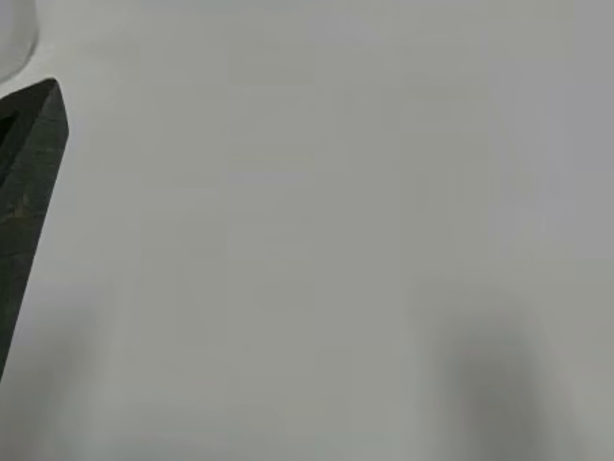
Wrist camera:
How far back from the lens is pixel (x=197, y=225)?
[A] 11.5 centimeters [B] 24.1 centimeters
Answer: [B]
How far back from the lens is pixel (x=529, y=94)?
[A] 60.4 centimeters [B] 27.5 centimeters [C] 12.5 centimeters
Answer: [B]
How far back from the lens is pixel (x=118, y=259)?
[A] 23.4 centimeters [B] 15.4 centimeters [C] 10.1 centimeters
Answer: [A]
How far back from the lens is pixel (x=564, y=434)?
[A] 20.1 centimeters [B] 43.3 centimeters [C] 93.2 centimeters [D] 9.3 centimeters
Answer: [A]
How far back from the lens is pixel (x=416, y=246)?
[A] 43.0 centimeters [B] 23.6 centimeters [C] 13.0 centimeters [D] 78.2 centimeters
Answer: [B]
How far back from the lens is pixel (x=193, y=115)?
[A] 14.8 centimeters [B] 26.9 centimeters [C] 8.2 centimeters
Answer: [B]
